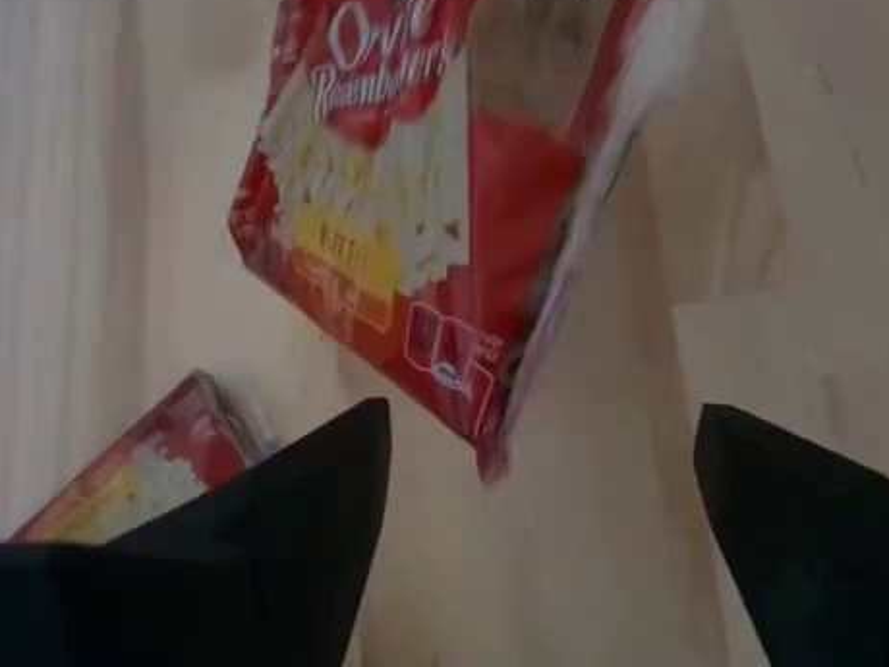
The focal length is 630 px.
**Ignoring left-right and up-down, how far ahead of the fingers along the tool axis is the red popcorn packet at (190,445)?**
0.137m

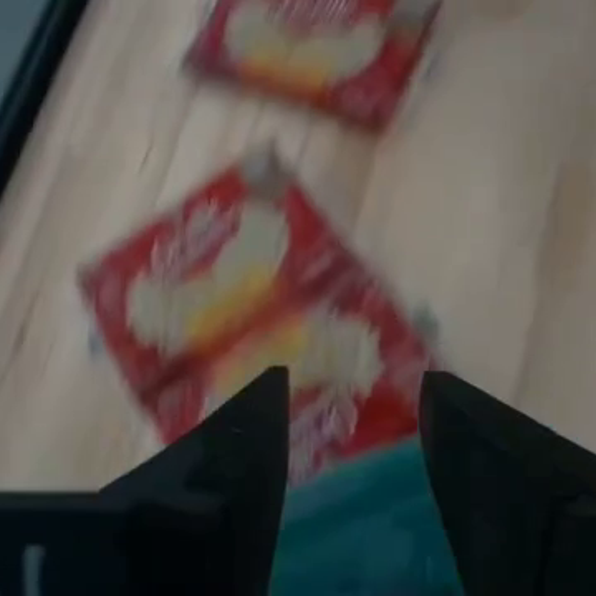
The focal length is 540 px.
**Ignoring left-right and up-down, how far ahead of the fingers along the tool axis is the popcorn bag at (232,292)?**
0.205m

